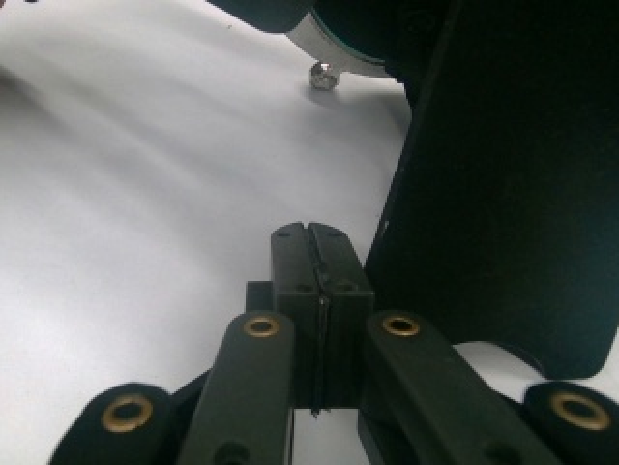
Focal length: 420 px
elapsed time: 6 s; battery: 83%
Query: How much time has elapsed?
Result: 6 s
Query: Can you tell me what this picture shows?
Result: A closed dark gripper with brass-coloured rings at its joints points over a white surface, with a large black panel to the right and a small shiny silver ball-like object near the top.
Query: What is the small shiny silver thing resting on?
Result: The white surface
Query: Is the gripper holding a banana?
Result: No, it isn't.
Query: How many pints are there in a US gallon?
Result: 8 pints
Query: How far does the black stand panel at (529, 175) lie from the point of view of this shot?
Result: Approximately 105 mm
